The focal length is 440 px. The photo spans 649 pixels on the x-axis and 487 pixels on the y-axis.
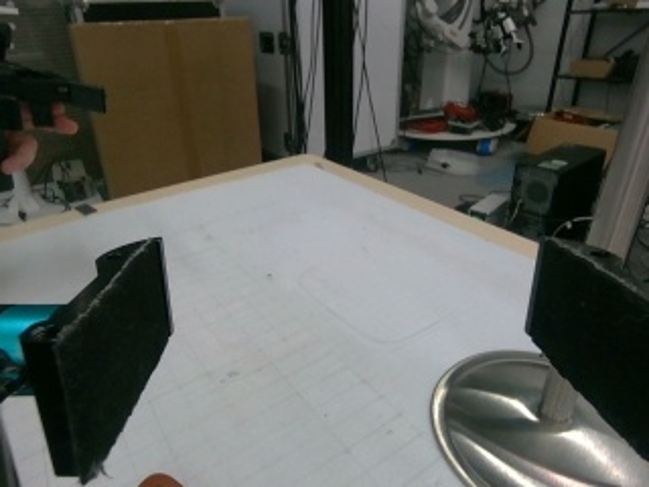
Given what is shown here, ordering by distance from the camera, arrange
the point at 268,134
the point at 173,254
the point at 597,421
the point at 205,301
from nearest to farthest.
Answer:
1. the point at 597,421
2. the point at 205,301
3. the point at 173,254
4. the point at 268,134

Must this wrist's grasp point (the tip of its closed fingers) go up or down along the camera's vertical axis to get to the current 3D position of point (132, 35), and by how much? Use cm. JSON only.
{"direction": "up", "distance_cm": 83.4}

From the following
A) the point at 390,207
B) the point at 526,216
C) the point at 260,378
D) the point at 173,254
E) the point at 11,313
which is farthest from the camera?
the point at 526,216

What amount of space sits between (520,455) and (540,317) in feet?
0.75

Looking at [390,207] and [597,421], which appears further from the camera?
[390,207]

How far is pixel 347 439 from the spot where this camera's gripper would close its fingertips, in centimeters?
21.9

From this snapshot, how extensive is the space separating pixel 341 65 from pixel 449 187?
3.914ft

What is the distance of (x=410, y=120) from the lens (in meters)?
3.06

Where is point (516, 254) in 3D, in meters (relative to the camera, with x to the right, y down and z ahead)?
(0.213, 0.012, 0.503)

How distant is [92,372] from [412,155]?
3.06m

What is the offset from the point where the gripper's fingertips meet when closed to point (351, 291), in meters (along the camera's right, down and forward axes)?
(0.024, 0.041, 0.333)

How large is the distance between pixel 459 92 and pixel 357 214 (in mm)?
2978

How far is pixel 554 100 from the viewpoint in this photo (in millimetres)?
3185

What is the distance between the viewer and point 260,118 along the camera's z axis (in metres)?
2.54

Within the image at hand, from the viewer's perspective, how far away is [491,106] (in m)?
3.18

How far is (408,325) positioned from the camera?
15.62 inches

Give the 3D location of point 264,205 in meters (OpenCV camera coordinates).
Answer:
(-0.088, -0.055, 0.645)

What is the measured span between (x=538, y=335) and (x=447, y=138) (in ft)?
9.66

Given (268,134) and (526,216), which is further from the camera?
(268,134)

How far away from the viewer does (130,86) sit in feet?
5.82

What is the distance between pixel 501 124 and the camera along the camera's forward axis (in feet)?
9.77

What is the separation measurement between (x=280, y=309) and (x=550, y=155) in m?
1.69

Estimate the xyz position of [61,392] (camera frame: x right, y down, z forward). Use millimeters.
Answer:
(-38, 21, 61)

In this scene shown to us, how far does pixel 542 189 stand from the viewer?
1.67 m

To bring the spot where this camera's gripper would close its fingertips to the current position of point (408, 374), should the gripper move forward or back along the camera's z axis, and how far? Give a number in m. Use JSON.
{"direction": "forward", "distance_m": 0.231}

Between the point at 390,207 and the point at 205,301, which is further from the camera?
the point at 390,207

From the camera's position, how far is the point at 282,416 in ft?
1.01
